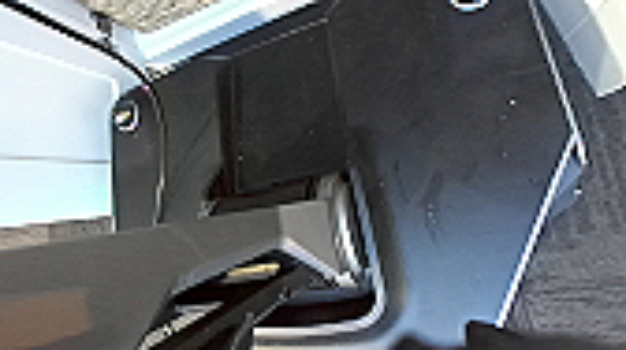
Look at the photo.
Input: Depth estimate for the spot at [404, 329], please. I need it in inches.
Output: 14.3 inches or so.
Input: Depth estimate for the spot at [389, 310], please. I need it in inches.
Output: 14.6 inches or so.
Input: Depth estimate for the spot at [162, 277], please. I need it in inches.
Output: 5.5 inches or so.
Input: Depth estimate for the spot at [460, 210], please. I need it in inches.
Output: 14.2 inches or so.
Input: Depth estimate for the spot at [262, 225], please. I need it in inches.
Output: 8.9 inches or so.
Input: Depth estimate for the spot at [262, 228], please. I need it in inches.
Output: 8.9 inches or so.
